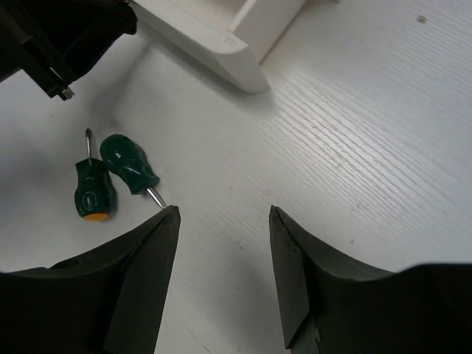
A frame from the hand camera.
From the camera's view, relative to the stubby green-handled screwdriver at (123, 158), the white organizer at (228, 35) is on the right.
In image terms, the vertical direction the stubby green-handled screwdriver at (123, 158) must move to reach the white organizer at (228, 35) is up.
